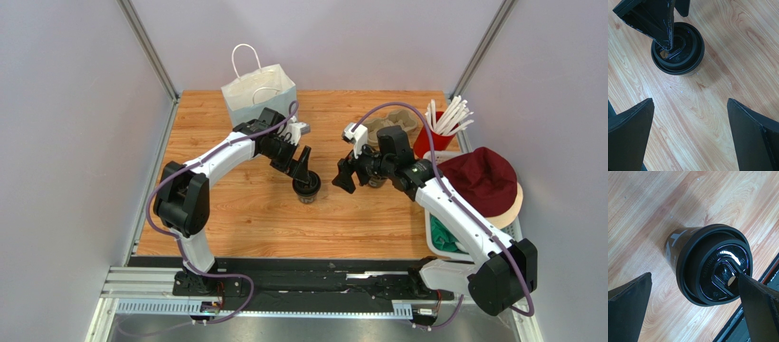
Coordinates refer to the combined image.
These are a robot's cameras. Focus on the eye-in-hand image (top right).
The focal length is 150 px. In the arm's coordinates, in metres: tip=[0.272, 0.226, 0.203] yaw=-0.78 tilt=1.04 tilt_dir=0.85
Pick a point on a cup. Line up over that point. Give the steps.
Cup: at (680, 53)
Where the gripper would land: (700, 106)
Gap right in the image ≈ -0.024 m
Gap up in the image ≈ 0.079 m
Image right, in the arm's axes = (cos(yaw), sin(yaw)) = (cos(-0.78), sin(-0.78)) = (0.711, -0.703)
Image up, in the arm's axes = (-sin(yaw), cos(yaw)) = (0.703, 0.711)
Move = gap right × image right + gap up × image up = -0.024 × (0.711, -0.703) + 0.079 × (0.703, 0.711) = (0.038, 0.073) m
New position = tip + move = (0.272, 0.226) + (0.038, 0.073) = (0.310, 0.299) m
Distance to move = √(0.038² + 0.073²) = 0.082 m
Lined up already (within 0.02 m)? 0.082 ≥ 0.02, so no
